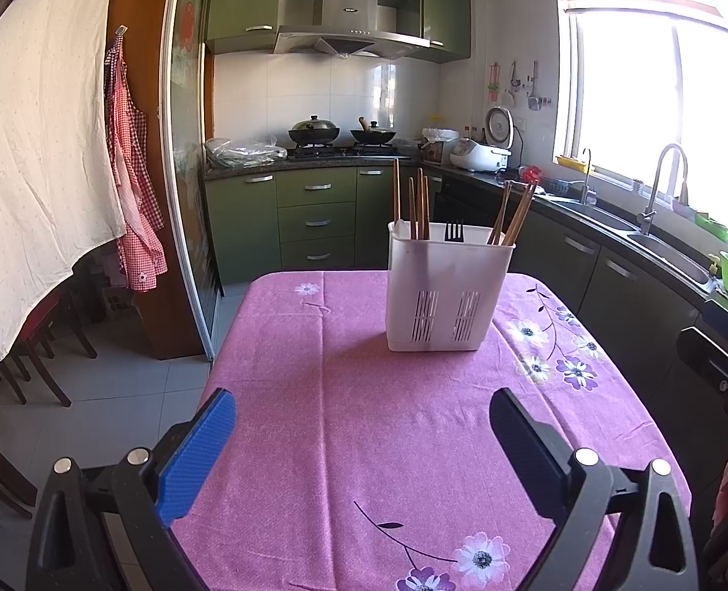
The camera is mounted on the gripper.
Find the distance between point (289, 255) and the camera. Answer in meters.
The depth is 1.86 meters.
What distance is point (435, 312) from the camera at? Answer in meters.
0.36 meters or so.
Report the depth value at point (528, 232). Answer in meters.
About 1.08 meters.
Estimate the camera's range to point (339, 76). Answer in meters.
Somewhere near 1.83 meters.
